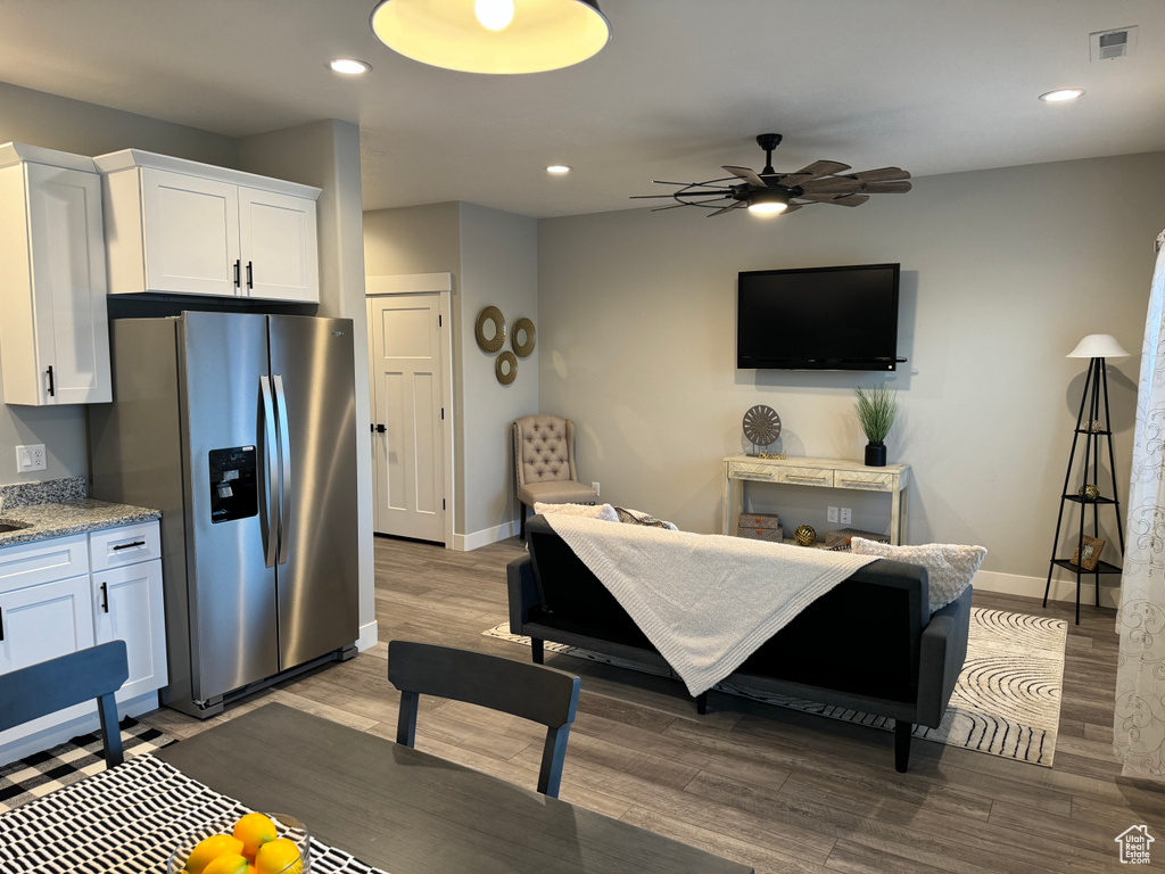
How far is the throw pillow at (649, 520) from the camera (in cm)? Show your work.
Edge pixels: (616, 513), (677, 527)
Real size ≈ 28.8 cm
Apparent size = √((677 − 616)² + (527 − 513)²) = 63 px
Focal length ≈ 780 px
Distance = focal length × real size / apparent size = 780 × 28.8 / 63 = 356.6 cm
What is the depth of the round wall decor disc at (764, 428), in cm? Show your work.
Edge pixels: (761, 404), (761, 447)
Real size ≈ 32.2 cm
Apparent size = 447 − 404 = 43 px
Distance = focal length × real size / apparent size = 780 × 32.2 / 43 = 584.1 cm
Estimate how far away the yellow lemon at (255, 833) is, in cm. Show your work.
Edge pixels: (242, 855), (274, 825)
Real size ≈ 5.6 cm
Apparent size = √((274 − 242)² + (855 − 825)²) = 44 px
Distance = focal length × real size / apparent size = 780 × 5.6 / 44 = 99.3 cm
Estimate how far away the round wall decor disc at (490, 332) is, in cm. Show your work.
Edge pixels: (490, 305), (490, 354)
Real size ≈ 39.5 cm
Apparent size = 354 − 305 = 49 px
Distance = focal length × real size / apparent size = 780 × 39.5 / 49 = 628.8 cm
